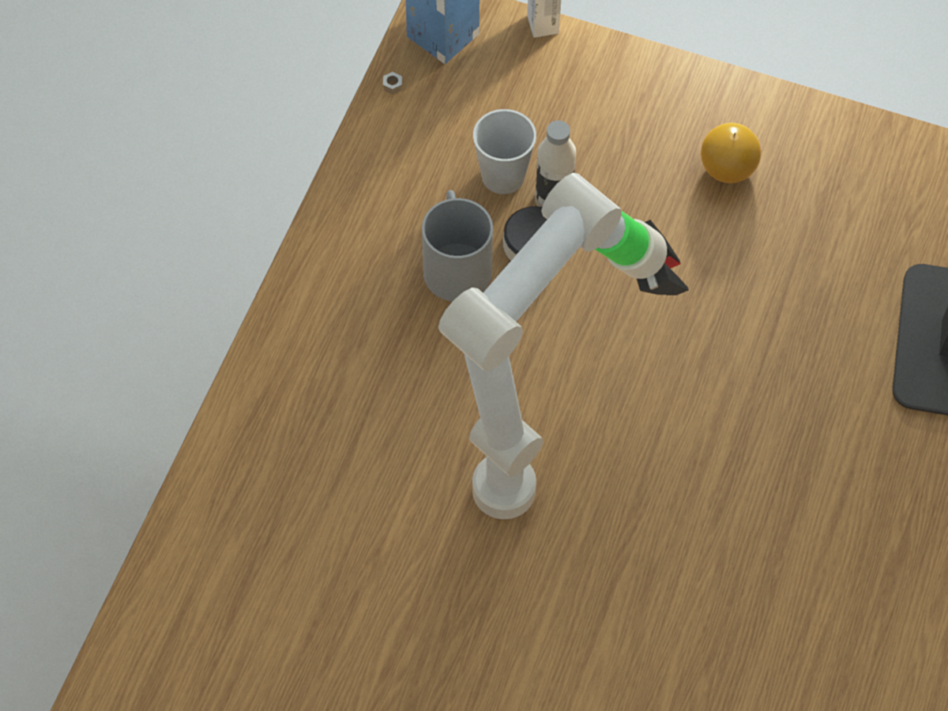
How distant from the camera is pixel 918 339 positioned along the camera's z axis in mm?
2672

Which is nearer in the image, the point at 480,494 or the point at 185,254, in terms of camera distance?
the point at 480,494

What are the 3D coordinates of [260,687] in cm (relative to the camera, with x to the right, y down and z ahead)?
(-25.5, 39.7, 244.4)

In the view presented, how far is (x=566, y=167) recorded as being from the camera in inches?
105.61

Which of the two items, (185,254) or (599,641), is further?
(185,254)

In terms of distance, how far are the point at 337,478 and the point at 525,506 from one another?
0.792 ft

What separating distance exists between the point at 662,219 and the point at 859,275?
27.3 centimetres

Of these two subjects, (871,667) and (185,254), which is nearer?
(871,667)

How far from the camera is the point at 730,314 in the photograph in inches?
106.31

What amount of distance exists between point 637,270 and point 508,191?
1.446 ft

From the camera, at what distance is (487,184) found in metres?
2.79

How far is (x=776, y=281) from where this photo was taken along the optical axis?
8.943 feet

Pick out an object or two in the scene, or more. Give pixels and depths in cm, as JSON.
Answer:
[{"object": "bottle", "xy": [554, 159], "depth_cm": 267.0}, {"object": "nut", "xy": [392, 78], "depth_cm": 287.7}]

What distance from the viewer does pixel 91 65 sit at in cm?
367.5

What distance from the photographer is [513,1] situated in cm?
295.4

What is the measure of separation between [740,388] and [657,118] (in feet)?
1.43

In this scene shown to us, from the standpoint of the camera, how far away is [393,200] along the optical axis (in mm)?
2785

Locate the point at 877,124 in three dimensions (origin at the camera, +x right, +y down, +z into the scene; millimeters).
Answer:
(562, -322, 2852)
